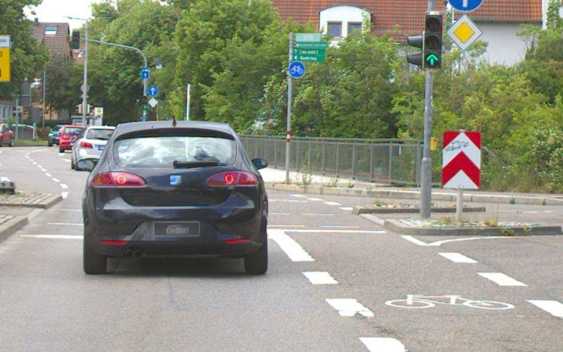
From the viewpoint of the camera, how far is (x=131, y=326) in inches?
564

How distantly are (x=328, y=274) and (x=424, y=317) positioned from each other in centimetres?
414

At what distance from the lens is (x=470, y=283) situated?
18.3 m

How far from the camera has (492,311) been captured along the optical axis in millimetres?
15654

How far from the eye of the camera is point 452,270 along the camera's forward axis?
2002cm

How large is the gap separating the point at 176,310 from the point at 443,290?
10.6 feet

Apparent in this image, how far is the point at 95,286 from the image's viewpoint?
17.9 metres

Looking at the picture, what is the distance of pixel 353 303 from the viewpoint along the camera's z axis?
16.2 metres

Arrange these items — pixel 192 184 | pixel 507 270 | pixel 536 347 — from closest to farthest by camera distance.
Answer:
pixel 536 347 < pixel 192 184 < pixel 507 270

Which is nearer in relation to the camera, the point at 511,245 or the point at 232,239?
the point at 232,239

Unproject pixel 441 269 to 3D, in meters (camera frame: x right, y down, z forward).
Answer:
(1.58, 0.92, 20.14)

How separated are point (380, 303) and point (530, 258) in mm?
6256

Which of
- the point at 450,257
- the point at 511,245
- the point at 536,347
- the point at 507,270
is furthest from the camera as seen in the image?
the point at 511,245

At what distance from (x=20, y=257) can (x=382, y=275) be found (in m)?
4.17

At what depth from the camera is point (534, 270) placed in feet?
65.9

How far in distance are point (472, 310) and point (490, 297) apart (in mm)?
1292

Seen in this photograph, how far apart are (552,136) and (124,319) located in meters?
29.2

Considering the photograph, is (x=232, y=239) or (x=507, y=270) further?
(x=507, y=270)

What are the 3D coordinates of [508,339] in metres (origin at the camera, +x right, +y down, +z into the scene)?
(1.53, 1.10, 13.78)

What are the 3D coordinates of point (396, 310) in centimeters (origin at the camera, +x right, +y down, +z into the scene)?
(87, 102, 1551)

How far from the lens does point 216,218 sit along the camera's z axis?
1785 cm

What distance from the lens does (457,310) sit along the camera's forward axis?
1577cm
